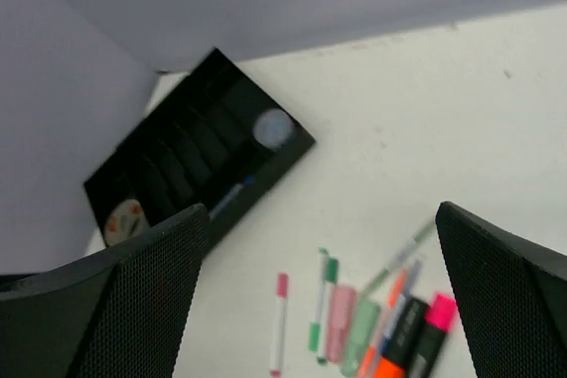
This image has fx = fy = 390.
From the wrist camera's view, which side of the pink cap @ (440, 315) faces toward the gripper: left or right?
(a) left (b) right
a
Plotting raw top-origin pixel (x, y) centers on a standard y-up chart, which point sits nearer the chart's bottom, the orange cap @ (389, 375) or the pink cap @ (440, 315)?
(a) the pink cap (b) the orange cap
a
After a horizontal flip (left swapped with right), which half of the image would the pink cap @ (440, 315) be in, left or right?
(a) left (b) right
a
